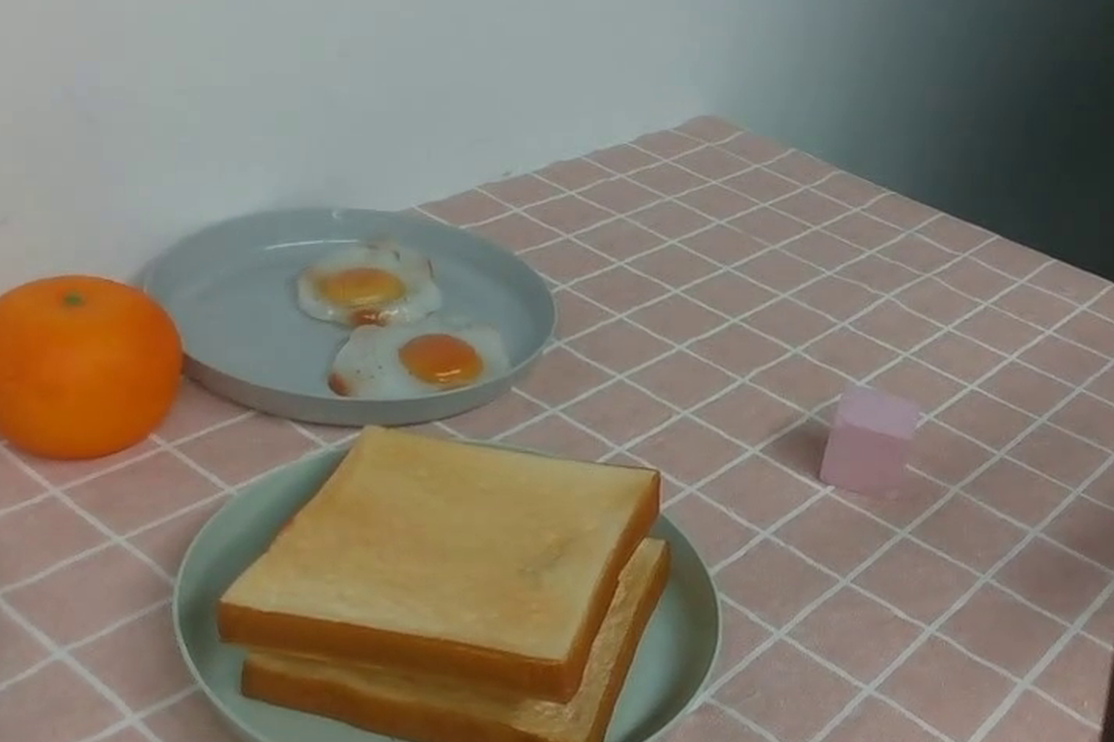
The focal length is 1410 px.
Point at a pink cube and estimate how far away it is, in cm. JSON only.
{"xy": [875, 420], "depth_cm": 64.7}
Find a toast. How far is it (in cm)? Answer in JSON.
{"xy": [438, 572], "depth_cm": 49.4}
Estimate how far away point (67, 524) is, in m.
0.542
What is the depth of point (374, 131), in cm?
75.4
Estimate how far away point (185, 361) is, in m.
0.623
